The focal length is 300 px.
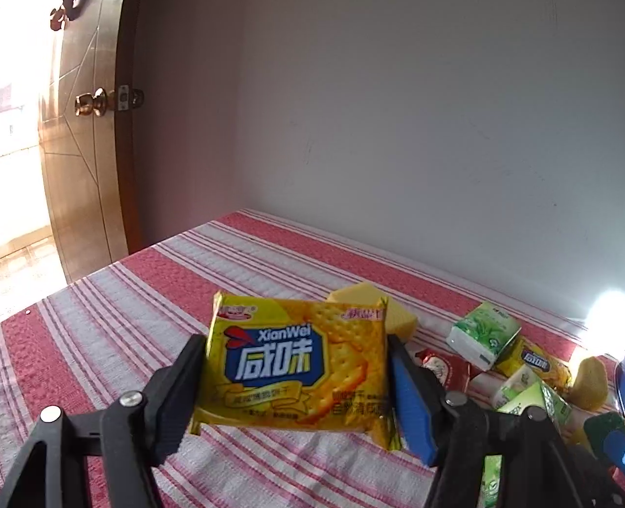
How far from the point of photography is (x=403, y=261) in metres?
0.41

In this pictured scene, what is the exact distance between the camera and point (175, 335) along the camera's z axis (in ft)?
0.76

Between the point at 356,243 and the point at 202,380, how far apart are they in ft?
1.20

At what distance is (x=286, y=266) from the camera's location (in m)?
0.36

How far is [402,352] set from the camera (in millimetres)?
101

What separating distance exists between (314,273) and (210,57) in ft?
1.55

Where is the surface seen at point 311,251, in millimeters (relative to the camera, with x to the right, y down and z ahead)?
(-2, -4, 400)

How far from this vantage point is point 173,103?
56.0 cm

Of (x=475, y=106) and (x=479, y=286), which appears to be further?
(x=479, y=286)

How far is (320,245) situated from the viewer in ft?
1.38

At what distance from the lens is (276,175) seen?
0.50 meters

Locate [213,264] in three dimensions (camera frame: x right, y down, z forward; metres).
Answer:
(-0.117, 0.012, 0.342)

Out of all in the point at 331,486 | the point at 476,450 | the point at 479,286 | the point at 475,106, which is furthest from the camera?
the point at 479,286

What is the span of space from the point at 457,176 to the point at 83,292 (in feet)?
1.55

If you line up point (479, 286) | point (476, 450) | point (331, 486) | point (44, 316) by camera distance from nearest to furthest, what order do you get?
point (476, 450)
point (331, 486)
point (44, 316)
point (479, 286)

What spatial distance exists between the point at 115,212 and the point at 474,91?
0.73m

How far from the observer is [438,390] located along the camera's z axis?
3.17 inches

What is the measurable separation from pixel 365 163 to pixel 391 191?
0.06 m

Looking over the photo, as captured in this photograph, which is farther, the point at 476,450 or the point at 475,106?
the point at 475,106

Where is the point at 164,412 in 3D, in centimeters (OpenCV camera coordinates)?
(-3.9, 4.2, 6.5)

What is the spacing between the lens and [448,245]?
1.294ft

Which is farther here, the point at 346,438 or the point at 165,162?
the point at 165,162

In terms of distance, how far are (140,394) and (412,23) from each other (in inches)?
18.17
